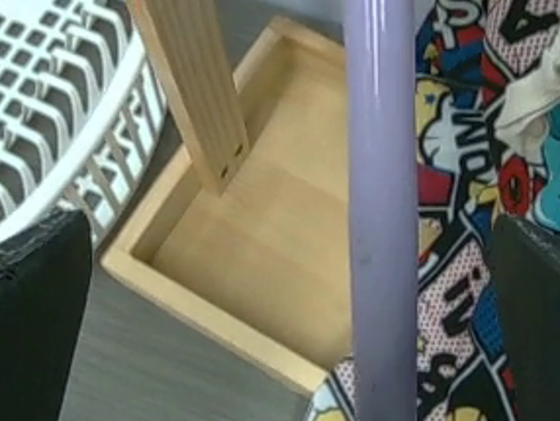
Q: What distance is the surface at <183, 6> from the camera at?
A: 15.5 inches or so.
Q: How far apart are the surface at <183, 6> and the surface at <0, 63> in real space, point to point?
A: About 12.8 inches, straight-line.
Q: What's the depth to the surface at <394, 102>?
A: The depth is 4.7 inches.
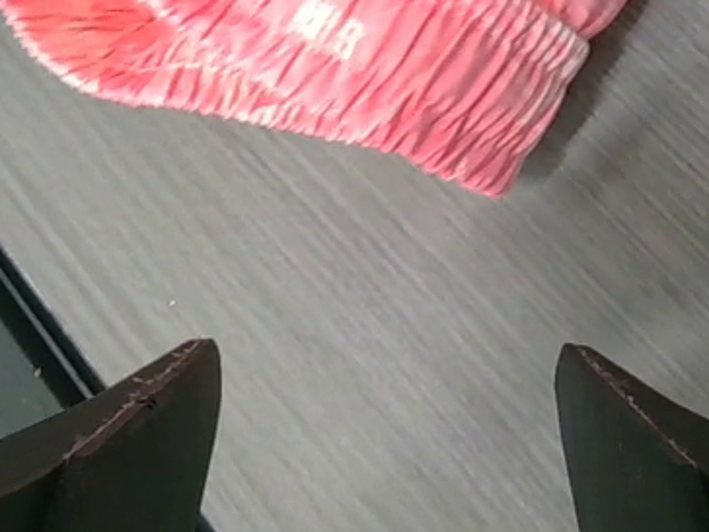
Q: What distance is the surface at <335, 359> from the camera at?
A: 9.8 inches or so.
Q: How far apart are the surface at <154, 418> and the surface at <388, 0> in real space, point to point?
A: About 3.9 inches, straight-line.
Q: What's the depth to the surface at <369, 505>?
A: The depth is 10.0 inches.
